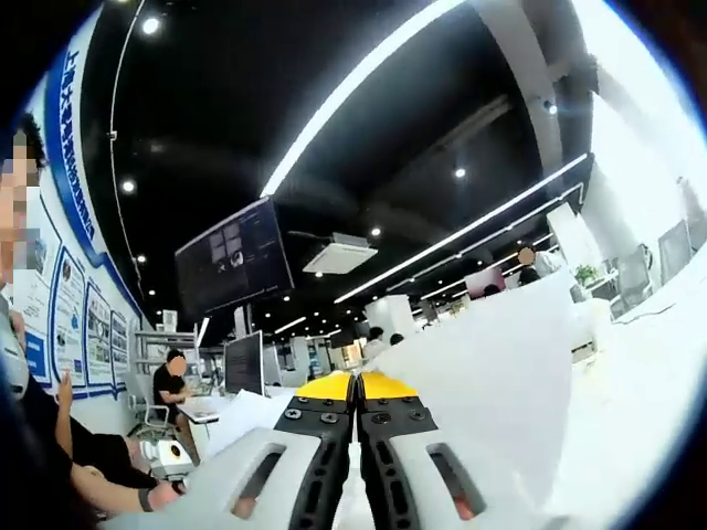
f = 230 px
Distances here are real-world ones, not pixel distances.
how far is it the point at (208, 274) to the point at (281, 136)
It comes to 177 centimetres.
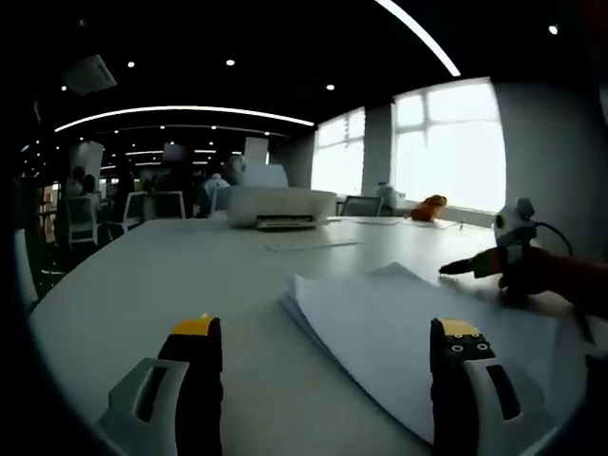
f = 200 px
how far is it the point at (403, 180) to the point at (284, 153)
It comes to 449 centimetres.
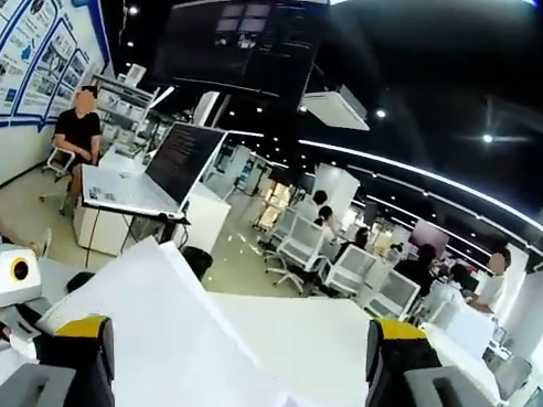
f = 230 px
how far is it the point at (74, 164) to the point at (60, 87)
It comes to 156 centimetres.
